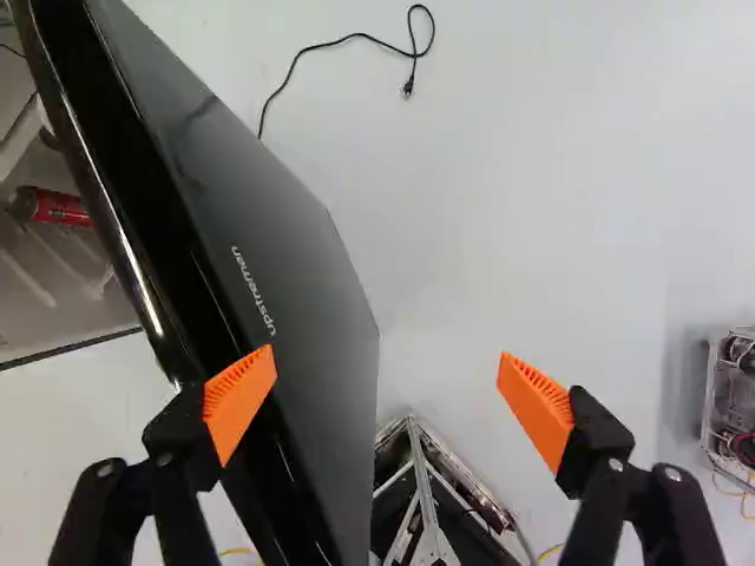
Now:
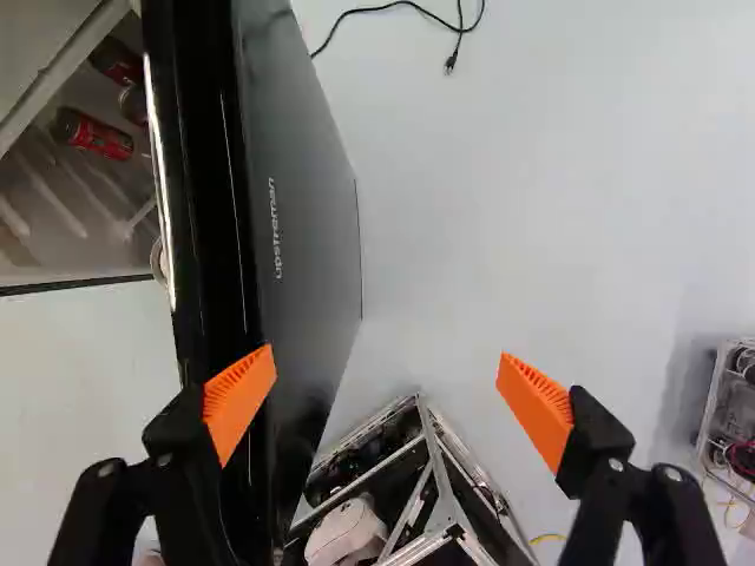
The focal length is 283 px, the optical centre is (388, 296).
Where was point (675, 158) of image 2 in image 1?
[641, 154]
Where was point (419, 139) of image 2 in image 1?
[385, 164]
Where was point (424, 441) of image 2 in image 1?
[412, 468]
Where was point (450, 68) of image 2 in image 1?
[408, 93]
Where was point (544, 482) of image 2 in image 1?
[549, 492]
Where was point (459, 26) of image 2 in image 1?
[413, 51]
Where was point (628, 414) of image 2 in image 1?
[627, 414]
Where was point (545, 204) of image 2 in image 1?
[517, 213]
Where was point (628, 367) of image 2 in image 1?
[620, 366]
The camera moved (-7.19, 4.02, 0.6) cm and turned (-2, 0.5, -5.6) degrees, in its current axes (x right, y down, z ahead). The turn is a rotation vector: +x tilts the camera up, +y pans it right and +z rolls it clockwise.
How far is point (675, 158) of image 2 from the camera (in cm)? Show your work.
In image 1: (641, 154)
Lens distortion: too large to triangulate
Depth by eye ≈ 91.8 cm
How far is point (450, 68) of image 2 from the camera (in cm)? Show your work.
In image 1: (408, 93)
Lens distortion: small
Without the rotation = (408, 93) rotated by (2, -0.5, 5.6) degrees = (427, 81)
Parallax in x = 427 − 450 = -23 px
Pixels from centre = 427 − 388 = 39 px
Depth = (focal length × move right − pixels from centre × move ahead) ÷ parallax = (283 × (-7.19) − 39 × 0.6) ÷ (-23) = (-2034.77 − 23.4) ÷ (-23) = -2058.17 ÷ (-23) = 89.5 cm
